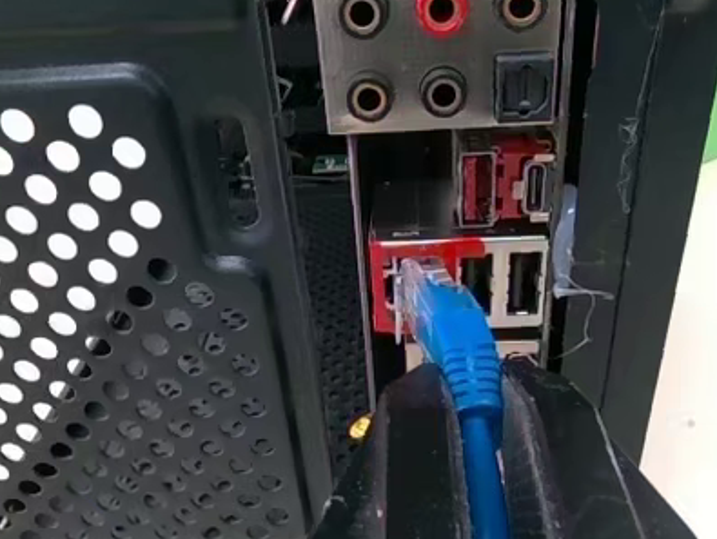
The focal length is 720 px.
How much distance separates the camera from the black computer tower at (62, 251) in millimeters? Use a full sentence. Answer: Along the camera's viewing axis, the black computer tower at (62, 251) is 127 mm out.
The spot at (176, 178) to the spot at (483, 155), how far in millimeters? Use a full sentence. Answer: Going straight from the spot at (176, 178) to the spot at (483, 155) covers 51 mm.
What's the spatial distance between the spot at (505, 505) and the black computer tower at (62, 251) in millimeters? Use a full sentence. Answer: The distance from the spot at (505, 505) to the black computer tower at (62, 251) is 89 mm.
The spot at (363, 95) from the spot at (500, 40), distance in millimeters? Use a full sentence. Answer: The spot at (363, 95) and the spot at (500, 40) are 23 mm apart.
Can you measure the spot at (171, 474) to the spot at (627, 282) in millimeters? Use a full sentence. Answer: The direct distance between the spot at (171, 474) and the spot at (627, 282) works out to 102 mm.
